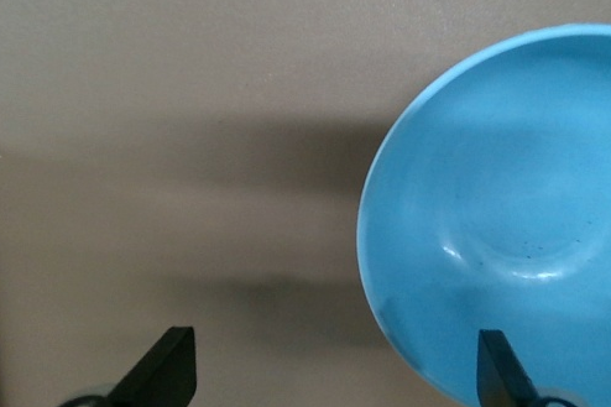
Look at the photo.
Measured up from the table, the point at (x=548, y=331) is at 0.9 inches.
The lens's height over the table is 7.8 inches.
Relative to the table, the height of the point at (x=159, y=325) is 0.0 inches.
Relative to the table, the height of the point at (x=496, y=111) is 0.7 inches.
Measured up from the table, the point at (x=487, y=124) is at 0.7 inches.
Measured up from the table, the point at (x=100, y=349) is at 0.0 inches.
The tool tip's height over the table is 2.1 inches.
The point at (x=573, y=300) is 0.7 inches above the table.
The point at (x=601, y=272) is 0.6 inches above the table.
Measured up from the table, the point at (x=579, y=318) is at 0.9 inches.
